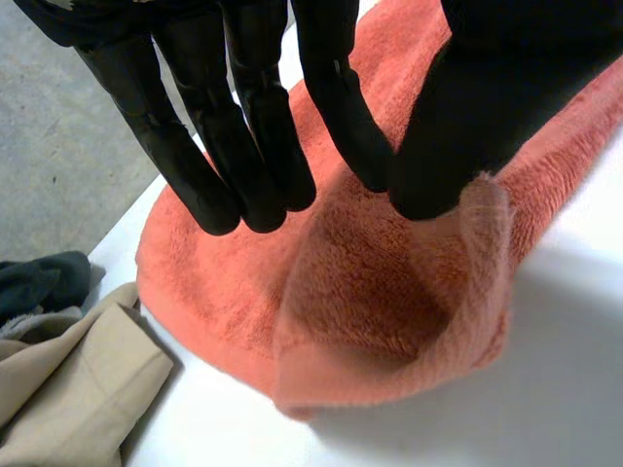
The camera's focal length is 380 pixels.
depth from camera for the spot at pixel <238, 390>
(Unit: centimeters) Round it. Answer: 17 centimeters
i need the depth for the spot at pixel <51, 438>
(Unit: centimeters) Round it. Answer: 18 centimeters
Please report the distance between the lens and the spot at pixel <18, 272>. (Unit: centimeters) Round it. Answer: 31 centimeters
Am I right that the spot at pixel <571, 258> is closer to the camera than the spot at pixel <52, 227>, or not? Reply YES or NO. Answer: YES
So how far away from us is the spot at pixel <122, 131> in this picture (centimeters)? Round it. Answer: 55 centimeters
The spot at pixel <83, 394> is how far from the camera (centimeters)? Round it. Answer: 20 centimeters
